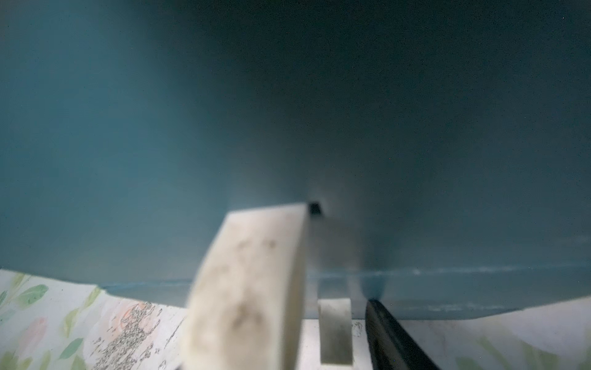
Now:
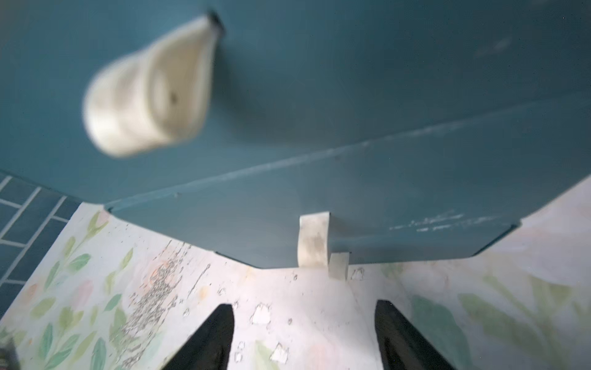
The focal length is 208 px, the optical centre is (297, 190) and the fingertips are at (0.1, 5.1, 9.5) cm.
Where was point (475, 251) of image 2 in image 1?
[473, 317]
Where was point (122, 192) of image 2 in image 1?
[124, 278]
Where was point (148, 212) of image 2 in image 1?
[151, 292]
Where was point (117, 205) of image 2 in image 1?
[114, 286]
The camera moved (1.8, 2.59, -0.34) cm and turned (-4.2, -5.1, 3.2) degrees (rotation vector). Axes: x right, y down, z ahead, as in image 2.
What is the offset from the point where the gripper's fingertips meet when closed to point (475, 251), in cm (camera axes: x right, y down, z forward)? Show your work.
Same point in image 1: (473, 317)
Lens distortion: small, but non-square pixels can throw off triangulation
Depth ≈ 14.3 cm
Right of the camera ≈ 12.3 cm
Down from the camera ≈ 3.9 cm
Offset = (right, down, depth) − fingertips = (12.3, 3.9, 14.3) − (0.1, 5.1, 9.5) = (12.2, -1.2, 4.8) cm
If I closed now, would that point be between the fingertips? no
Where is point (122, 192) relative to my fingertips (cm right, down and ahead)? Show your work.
Same point in image 1: (124, 278)
Lens distortion: small
Corrected for the turn = (124, 278) rotated by (4.2, 5.1, -3.2) degrees = (162, 264)
Disparity in y = 264 − 192 = 72 px
Pixels from centre = 264 − 190 = 74 px
Depth = (focal length × move down − pixels from centre × move ahead) ÷ disparity = (208 × 2.59 − 74 × (-0.34)) ÷ 72 = (538.72 − (-25.16)) ÷ 72 = 563.88 ÷ 72 = 7.8 cm
Right of the camera = (x − centre x) × depth ÷ focal length = (122 − 297) × 7.8 ÷ 208 = -6.6 cm
Down from the camera = (y − centre y) × depth ÷ focal length = (192 − 190) × 7.8 ÷ 208 = 0.1 cm
Offset = (right, down, depth) − fingertips = (-6.6, 0.1, 7.8) − (0.1, 5.1, 9.5) = (-6.7, -5.0, -1.7) cm
If I closed now, would that point be between the fingertips? no
